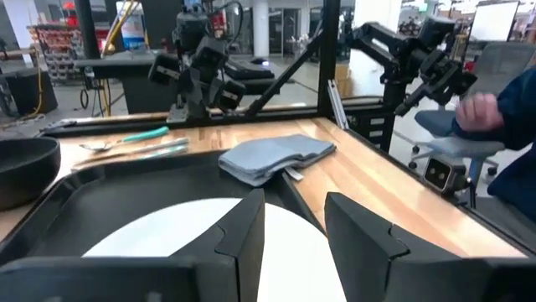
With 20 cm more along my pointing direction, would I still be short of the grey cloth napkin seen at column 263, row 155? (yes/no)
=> yes
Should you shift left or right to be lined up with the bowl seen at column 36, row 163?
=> The bowl seen at column 36, row 163 lies to the gripper's left.
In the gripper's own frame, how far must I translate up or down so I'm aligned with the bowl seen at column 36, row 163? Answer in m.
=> The gripper's vertical error to the bowl seen at column 36, row 163, expressed in its own frame, is 0.088 m down.
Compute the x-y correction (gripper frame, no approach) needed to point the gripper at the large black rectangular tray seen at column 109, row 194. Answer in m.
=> In the end effector's frame, pointing the fingers straight at the large black rectangular tray seen at column 109, row 194 calls for a shift of 0.274 m left and 0.157 m down.
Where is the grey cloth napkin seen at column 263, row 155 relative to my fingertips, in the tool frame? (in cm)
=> Measured from the fingertips in the gripper's frame, the grey cloth napkin seen at column 263, row 155 lies 2.4 cm left, 11.5 cm down and 36.1 cm forward.
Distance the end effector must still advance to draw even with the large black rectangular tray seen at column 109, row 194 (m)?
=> The gripper's remaining advance to be level with the large black rectangular tray seen at column 109, row 194 is 0.292 m.
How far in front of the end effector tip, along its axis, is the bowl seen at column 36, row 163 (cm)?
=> Along where the gripper points, the separation between its tips and the bowl seen at column 36, row 163 is 25.6 cm.
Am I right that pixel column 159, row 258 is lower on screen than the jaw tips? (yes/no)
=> Yes.
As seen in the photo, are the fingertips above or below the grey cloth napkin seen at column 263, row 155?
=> In the photo, the fingertips are below the grey cloth napkin seen at column 263, row 155.
